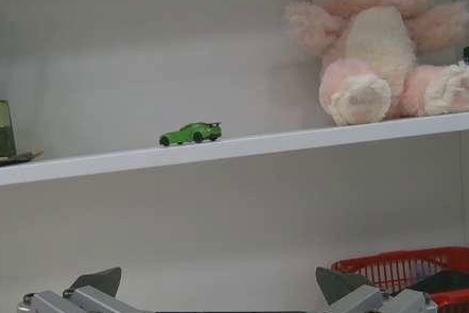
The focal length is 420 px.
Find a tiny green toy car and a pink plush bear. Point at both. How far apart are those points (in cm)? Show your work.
Tiny green toy car: pixel (194, 132), depth: about 50.3 cm
Pink plush bear: pixel (369, 17), depth: about 56.5 cm
Difference in the image plane: about 28.9 cm
Depth difference = 56.5 - 50.3 = 6.2 cm
Straight-line distance = sqrt(difference in the image plane^2 + depth difference^2) = sqrt(28.9^2 + 6.2^2) = 29.6 cm
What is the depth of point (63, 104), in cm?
67.3
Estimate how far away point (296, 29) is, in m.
0.568
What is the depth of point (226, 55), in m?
0.673
